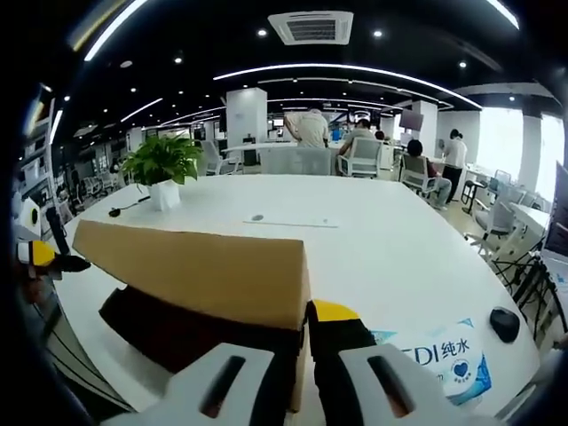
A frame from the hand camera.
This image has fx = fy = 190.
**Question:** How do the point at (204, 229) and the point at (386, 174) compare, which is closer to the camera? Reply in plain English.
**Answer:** It's the point at (204, 229).

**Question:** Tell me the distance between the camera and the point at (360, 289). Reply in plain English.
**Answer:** It's 0.32m away.

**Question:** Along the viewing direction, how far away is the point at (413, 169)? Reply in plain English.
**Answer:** Somewhere near 2.27m.

